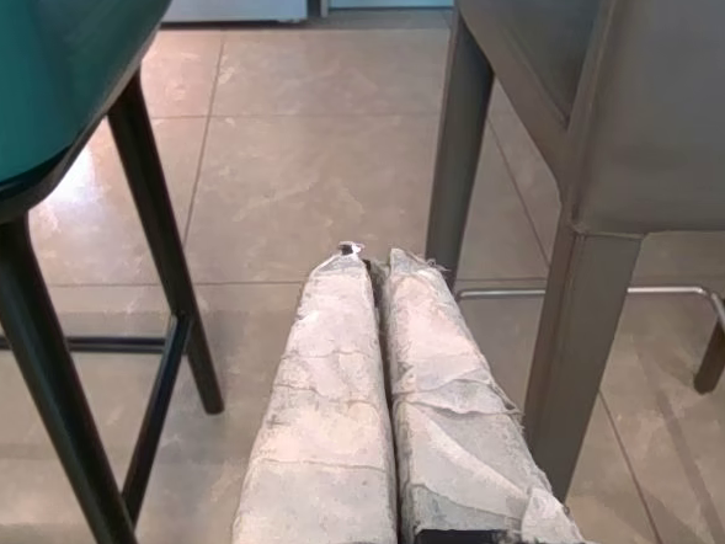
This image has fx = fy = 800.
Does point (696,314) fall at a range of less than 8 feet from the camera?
Yep.

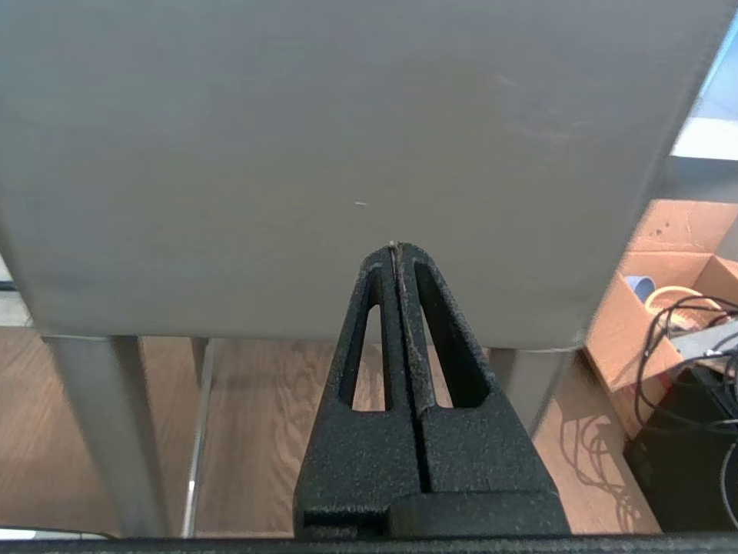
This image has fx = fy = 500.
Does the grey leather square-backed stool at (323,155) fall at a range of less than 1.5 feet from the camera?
Yep.

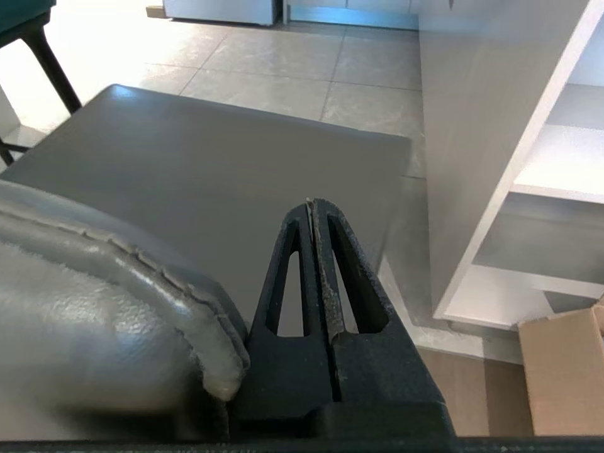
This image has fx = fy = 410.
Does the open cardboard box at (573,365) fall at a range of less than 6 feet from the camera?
Yep.

